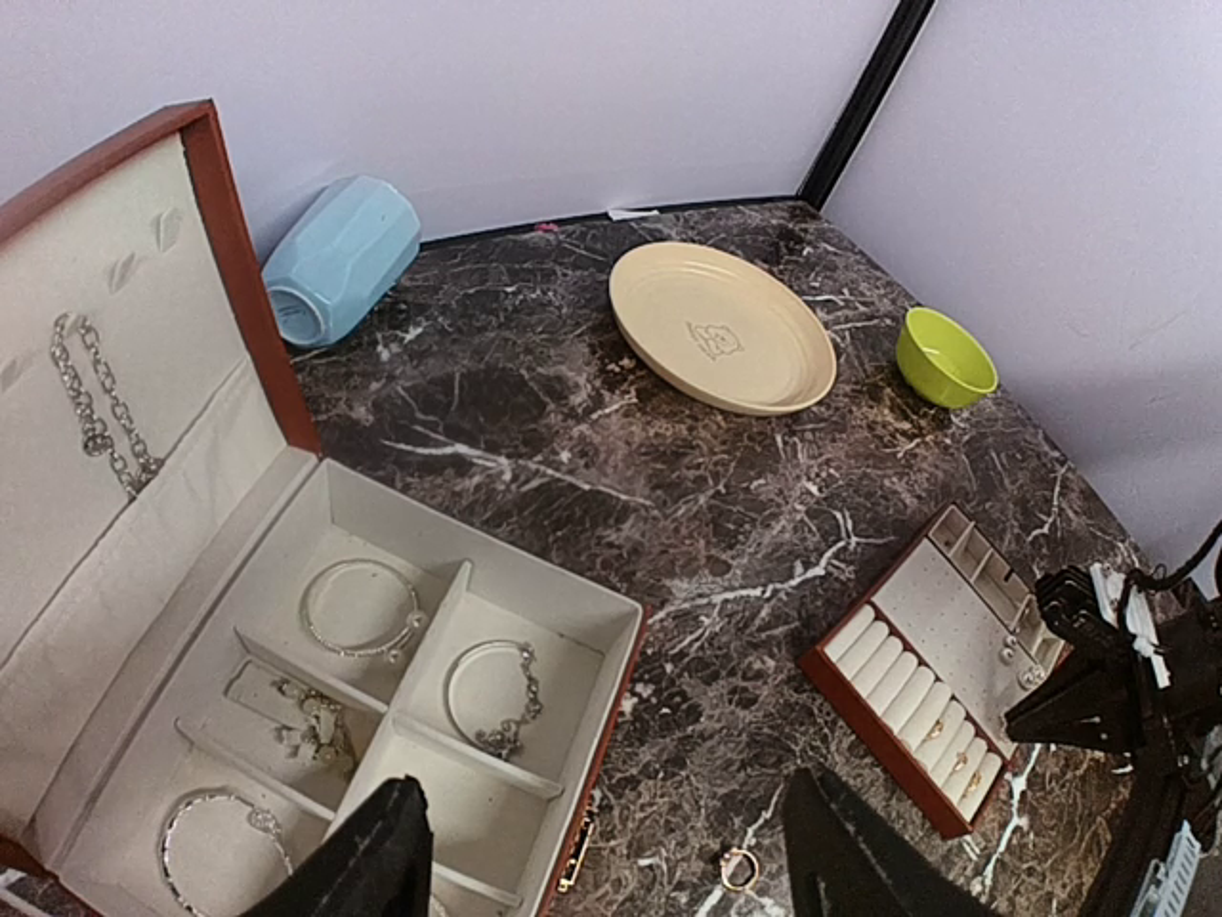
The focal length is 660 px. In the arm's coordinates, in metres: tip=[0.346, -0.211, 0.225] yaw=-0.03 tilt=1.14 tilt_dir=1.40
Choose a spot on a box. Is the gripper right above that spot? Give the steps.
Box: at (948, 644)
Going straight down, the gripper lands at: (471, 877)
Error right in the image ≈ 0.290 m
Error up in the image ≈ 0.132 m
Image right, in the arm's axes = (cos(yaw), sin(yaw)) = (cos(-0.03), sin(-0.03)) = (1.000, -0.030)
Image up, in the arm's axes = (-sin(yaw), cos(yaw)) = (0.030, 1.000)
Move = error right · image right + error up · image up = 0.290 · (1.000, -0.030) + 0.132 · (0.030, 1.000) = (0.294, 0.123) m
New position = tip + move = (0.346, -0.211) + (0.294, 0.123) = (0.640, -0.088) m
Distance to move = √(0.294² + 0.123²) = 0.319 m
Lined up (within 0.02 m)? 0.319 ≥ 0.02, so no
